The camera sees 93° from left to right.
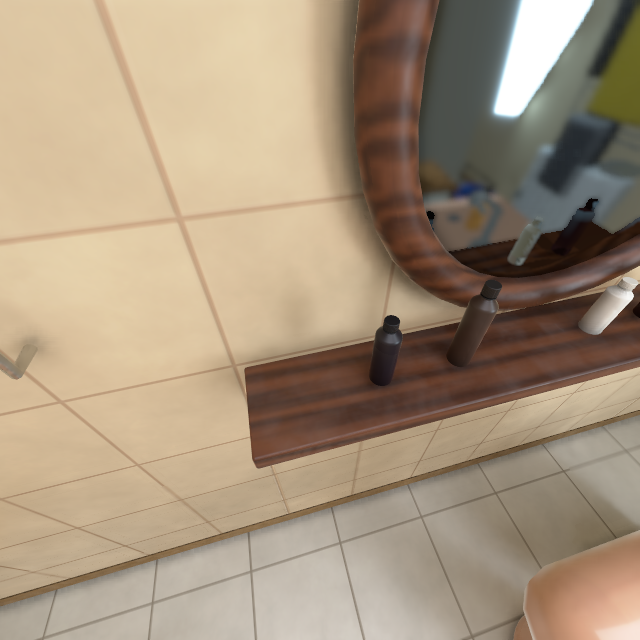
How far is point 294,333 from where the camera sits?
55.7 cm

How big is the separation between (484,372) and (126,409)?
660mm

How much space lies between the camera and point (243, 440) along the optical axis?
78.8 cm

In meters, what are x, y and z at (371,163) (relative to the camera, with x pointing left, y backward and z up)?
(-0.056, -0.327, 0.171)

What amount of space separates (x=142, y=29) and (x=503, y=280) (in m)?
0.590

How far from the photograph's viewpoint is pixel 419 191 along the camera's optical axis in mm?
362

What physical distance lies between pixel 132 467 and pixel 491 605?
1458 millimetres

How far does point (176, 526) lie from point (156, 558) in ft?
1.271

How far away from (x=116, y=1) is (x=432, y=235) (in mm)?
389

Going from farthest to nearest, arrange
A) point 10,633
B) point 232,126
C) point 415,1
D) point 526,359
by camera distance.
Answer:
point 10,633 → point 526,359 → point 232,126 → point 415,1

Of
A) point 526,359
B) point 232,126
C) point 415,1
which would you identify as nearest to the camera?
point 415,1

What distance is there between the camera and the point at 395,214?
366mm

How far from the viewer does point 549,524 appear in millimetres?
1382

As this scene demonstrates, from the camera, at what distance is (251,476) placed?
96.4cm

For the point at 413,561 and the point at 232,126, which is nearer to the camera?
the point at 232,126

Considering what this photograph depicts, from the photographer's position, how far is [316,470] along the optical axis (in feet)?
3.519

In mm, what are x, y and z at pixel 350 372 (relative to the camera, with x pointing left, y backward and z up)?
(-50, -494, -87)

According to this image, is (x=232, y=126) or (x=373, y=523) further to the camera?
(x=373, y=523)

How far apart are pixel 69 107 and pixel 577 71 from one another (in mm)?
529

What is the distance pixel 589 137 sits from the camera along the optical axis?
1.299ft

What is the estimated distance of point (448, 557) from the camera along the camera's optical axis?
1.305m

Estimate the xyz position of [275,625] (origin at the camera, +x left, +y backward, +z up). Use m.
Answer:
(0.174, -1.169, -1.192)

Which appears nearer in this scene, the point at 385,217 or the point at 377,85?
the point at 377,85
